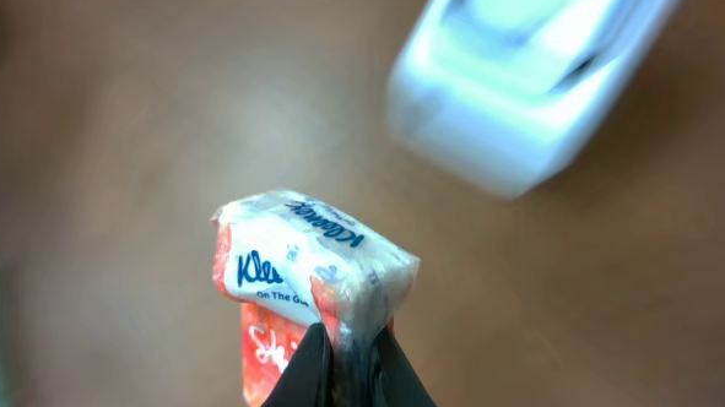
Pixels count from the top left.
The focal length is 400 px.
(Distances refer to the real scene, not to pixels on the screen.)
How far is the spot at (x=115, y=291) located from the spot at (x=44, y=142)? Around 14.3 centimetres
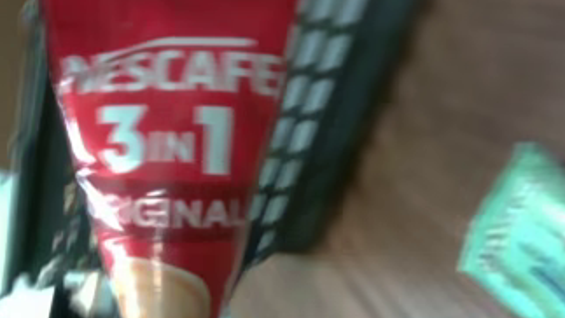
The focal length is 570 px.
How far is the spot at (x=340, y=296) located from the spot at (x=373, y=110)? Around 15.9 centimetres
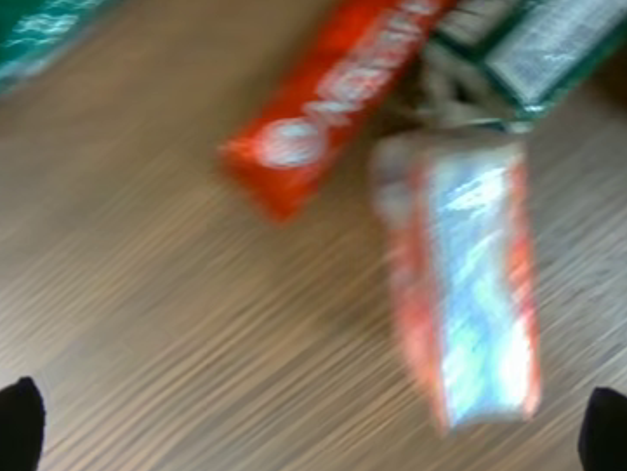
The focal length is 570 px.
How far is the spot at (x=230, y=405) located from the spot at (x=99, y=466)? Around 4.7 centimetres
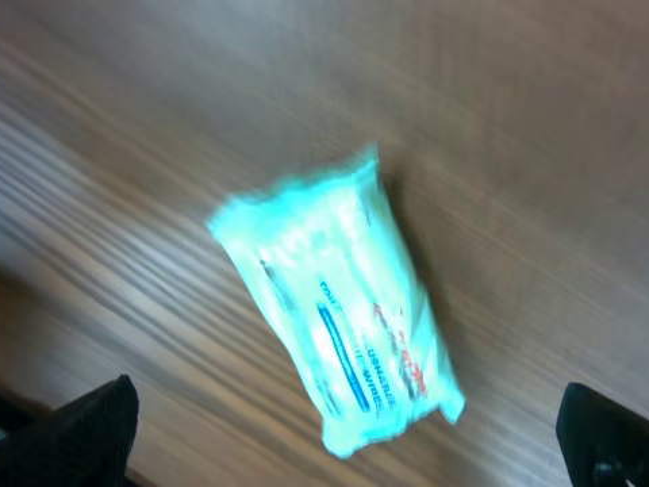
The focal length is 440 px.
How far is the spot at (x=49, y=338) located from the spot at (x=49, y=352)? Around 0.9 centimetres
